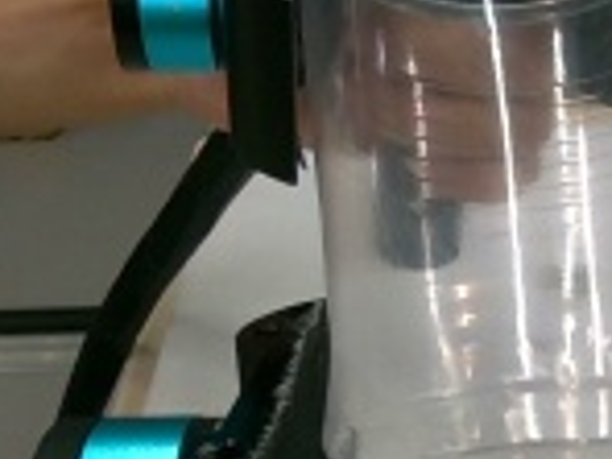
Checking the spot at column 498, row 279 against the spot at column 175, row 14, the one with less depth is the spot at column 498, row 279.
Checking the spot at column 560, row 316 against the spot at column 221, row 262, the one with less depth is the spot at column 560, row 316.
The camera sees the cup at column 552, row 250 at a depth of 3.1in.
From the lens, the spot at column 374, row 270 is about 3.5in away.
